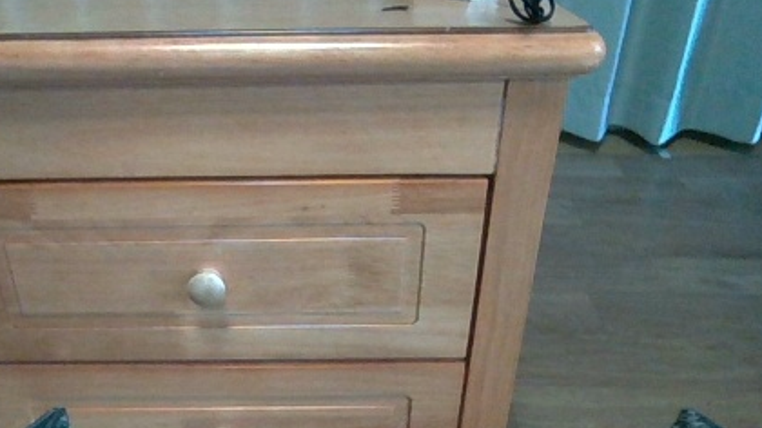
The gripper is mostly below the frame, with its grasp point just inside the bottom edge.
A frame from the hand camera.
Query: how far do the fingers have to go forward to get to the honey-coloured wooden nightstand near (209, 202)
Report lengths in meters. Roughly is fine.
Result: 0.35 m ahead.
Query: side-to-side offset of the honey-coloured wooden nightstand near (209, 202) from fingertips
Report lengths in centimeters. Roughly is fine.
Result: Roughly 7 cm left for the honey-coloured wooden nightstand near (209, 202).
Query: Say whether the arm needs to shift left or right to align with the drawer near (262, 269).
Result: Should be left.
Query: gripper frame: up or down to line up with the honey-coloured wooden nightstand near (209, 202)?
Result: In the tool frame, the vertical direction toward the honey-coloured wooden nightstand near (209, 202) is down.
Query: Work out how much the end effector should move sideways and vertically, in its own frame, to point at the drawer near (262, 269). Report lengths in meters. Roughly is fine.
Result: To center the drawer near (262, 269) on the tool axis, the gripper moves 0.03 m left and 0.18 m down.
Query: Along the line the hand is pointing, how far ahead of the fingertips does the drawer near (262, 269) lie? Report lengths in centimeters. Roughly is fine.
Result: Around 35 cm to go.
